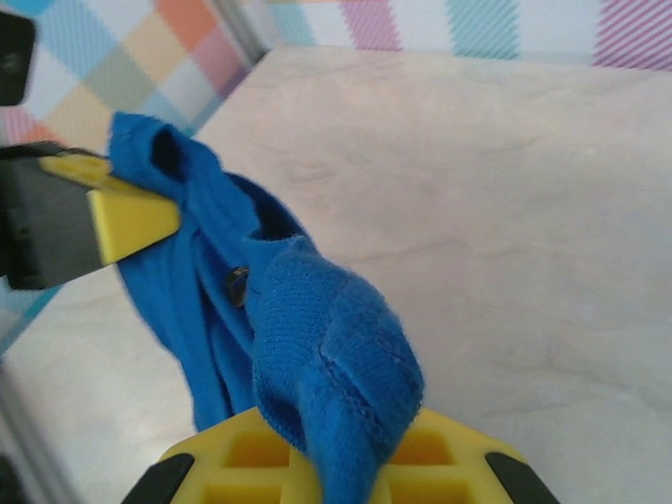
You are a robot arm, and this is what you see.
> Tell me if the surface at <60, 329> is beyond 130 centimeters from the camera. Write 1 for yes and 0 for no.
0
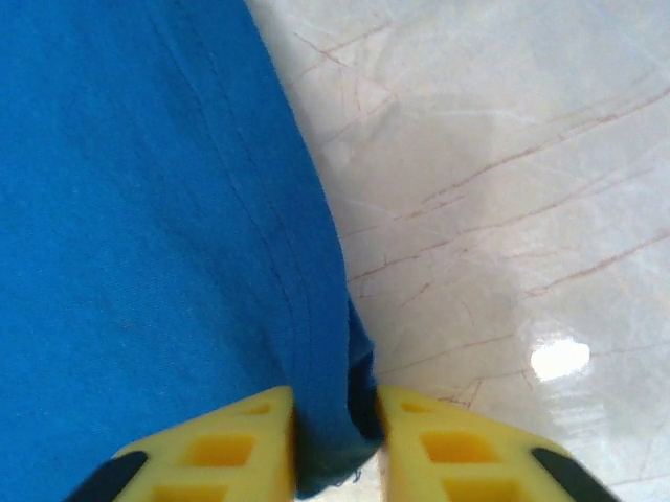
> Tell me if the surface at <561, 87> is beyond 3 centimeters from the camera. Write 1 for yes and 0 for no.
1
